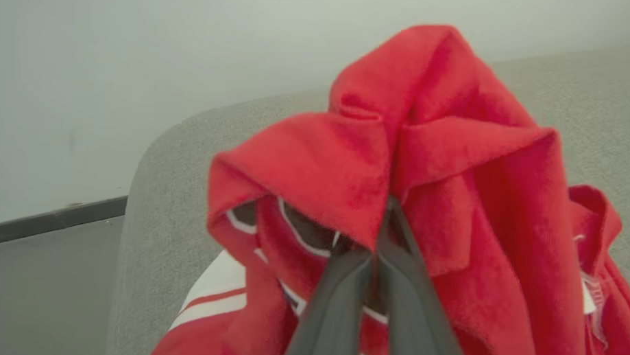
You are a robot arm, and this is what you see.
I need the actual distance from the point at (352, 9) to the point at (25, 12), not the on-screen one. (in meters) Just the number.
0.44
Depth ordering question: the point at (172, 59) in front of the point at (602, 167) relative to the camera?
No
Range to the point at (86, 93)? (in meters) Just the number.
0.57
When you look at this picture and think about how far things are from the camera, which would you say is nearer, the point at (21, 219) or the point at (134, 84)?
point at (134, 84)
